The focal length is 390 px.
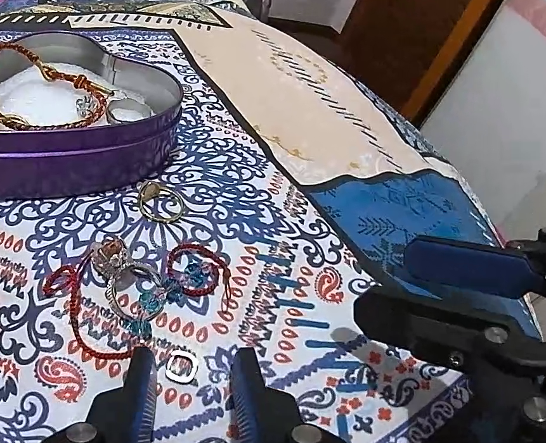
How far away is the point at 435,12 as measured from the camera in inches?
60.46

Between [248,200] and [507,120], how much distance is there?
3.541ft

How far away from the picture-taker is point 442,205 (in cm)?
23.6

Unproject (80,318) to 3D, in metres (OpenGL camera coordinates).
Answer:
(-0.062, -0.031, -0.112)

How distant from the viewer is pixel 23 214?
12.9cm

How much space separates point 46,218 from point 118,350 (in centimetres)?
6.2

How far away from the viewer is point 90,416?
0.073 m

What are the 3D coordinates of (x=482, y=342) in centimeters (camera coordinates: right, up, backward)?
(5.6, -2.9, -8.8)

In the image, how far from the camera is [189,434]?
0.100 metres

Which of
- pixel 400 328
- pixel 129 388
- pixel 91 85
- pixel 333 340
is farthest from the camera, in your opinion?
pixel 91 85

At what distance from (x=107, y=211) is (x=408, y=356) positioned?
129 mm

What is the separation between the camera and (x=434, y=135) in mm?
1190

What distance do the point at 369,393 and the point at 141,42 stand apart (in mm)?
270

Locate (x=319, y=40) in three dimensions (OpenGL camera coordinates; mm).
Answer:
(298, 1023, -2044)

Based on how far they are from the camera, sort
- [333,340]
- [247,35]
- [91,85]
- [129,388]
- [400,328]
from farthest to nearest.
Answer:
1. [247,35]
2. [91,85]
3. [333,340]
4. [400,328]
5. [129,388]

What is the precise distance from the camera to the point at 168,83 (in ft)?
0.571

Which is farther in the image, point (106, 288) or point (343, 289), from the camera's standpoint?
point (343, 289)

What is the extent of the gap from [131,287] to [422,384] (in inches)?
4.30

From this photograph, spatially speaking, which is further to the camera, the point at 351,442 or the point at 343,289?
the point at 343,289

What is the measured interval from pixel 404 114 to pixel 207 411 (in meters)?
1.294

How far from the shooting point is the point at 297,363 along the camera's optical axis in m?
0.126

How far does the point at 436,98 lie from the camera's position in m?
1.151

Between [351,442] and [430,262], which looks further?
[430,262]
